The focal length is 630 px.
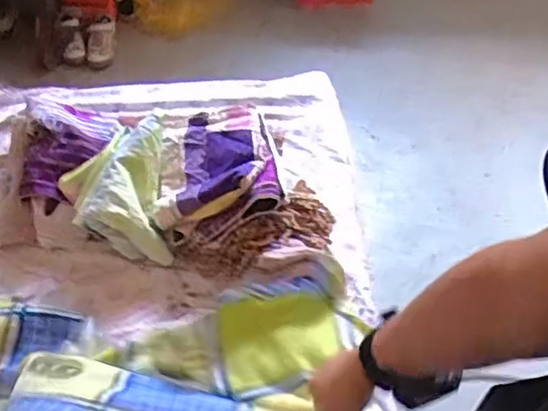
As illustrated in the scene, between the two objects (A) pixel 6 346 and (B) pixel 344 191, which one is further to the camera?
(B) pixel 344 191

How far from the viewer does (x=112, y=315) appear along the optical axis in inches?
39.69

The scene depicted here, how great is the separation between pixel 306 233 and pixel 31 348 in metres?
0.458

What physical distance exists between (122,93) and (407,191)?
0.732 metres

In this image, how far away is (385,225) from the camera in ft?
5.041

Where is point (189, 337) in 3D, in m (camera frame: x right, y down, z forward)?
(-0.115, 0.179, 0.850)

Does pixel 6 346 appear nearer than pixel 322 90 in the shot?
Yes

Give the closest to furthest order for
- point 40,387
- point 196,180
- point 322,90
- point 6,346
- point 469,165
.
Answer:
point 40,387, point 6,346, point 196,180, point 322,90, point 469,165

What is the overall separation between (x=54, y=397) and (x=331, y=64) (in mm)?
1170

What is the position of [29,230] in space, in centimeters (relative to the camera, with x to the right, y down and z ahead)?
(-41.6, 4.3, 105.8)

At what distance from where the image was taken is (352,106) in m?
1.627

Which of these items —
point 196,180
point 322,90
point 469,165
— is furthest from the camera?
point 469,165

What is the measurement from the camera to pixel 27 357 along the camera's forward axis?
2.993ft

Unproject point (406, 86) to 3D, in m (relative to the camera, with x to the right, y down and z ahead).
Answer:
(0.339, -0.306, 1.615)

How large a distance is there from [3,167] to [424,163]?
97.1 cm

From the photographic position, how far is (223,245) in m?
0.997

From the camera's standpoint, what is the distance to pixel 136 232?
1.006 m

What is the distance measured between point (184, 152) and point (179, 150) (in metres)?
0.012

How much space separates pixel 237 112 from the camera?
109.1 cm

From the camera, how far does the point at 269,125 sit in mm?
1176

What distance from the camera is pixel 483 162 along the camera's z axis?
156.4cm

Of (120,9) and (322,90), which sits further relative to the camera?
(120,9)

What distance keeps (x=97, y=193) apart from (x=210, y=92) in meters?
0.353
